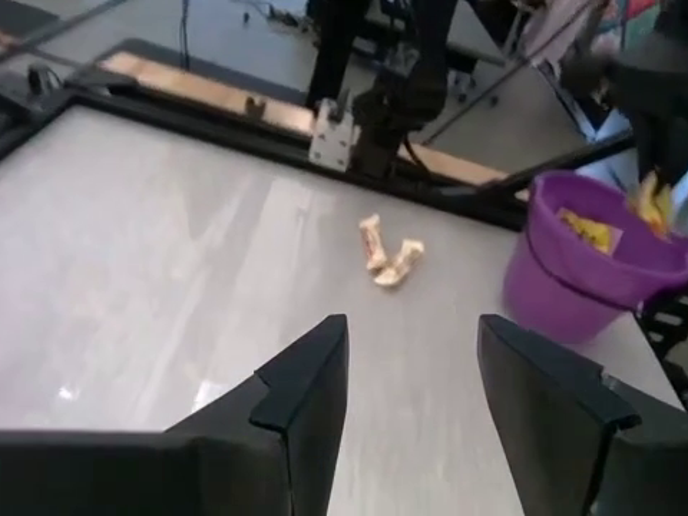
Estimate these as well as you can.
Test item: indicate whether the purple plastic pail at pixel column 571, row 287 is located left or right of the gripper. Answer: It's right for the purple plastic pail at pixel column 571, row 287.
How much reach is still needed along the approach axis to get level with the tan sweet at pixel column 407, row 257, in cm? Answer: 37.8 cm in the pointing direction.
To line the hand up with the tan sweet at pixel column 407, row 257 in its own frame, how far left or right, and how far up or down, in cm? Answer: The alignment correction needed for the tan sweet at pixel column 407, row 257 in the end effector's frame is 2.7 cm right and 11.1 cm down.
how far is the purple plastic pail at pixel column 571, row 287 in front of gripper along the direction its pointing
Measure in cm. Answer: Estimated 30.0 cm.
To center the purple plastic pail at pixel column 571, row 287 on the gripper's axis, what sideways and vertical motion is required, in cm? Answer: To line the gripper up with the purple plastic pail at pixel column 571, row 287 in its own frame, it should move 17.3 cm right and 11.3 cm down.
